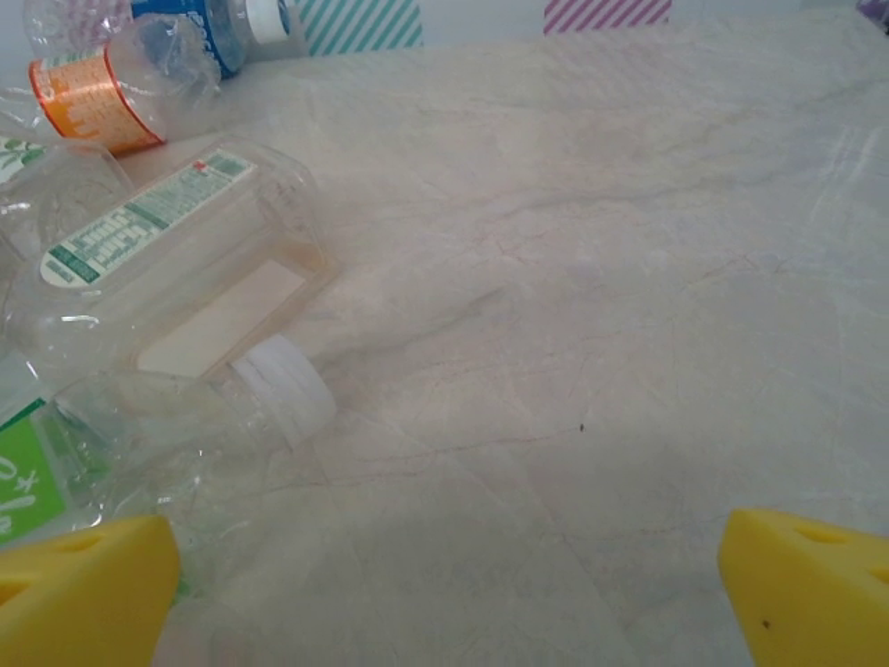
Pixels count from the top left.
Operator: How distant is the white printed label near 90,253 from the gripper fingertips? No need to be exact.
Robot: 15 centimetres.
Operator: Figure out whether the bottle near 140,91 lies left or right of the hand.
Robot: Pretty sure it's left.
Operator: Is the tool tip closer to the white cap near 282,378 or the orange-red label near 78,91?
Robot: Should be the white cap.
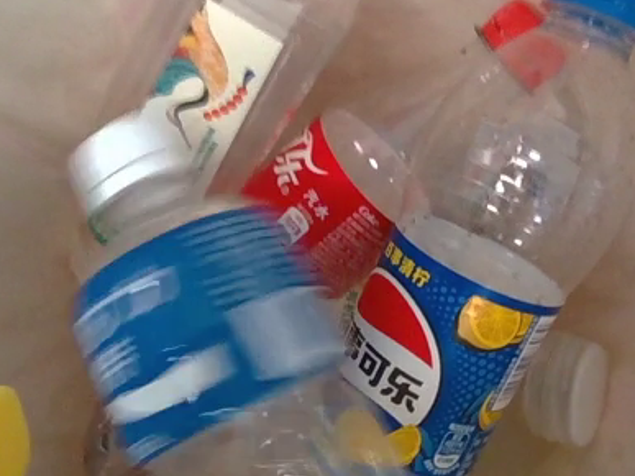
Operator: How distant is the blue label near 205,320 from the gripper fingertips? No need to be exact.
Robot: 7 centimetres.
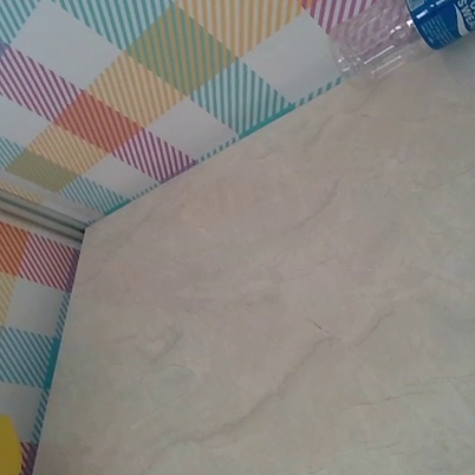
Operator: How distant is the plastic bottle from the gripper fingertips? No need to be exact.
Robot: 37 centimetres.
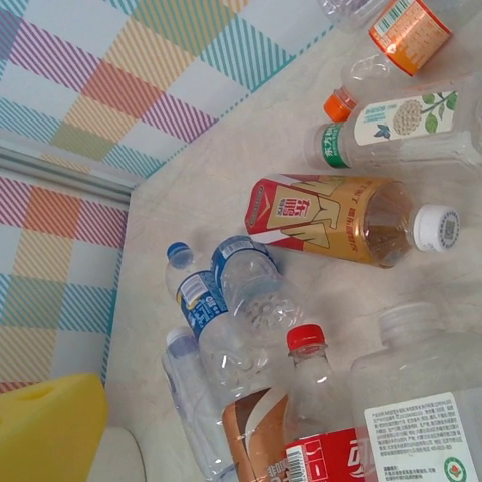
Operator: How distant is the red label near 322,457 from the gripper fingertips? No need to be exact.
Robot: 19 centimetres.
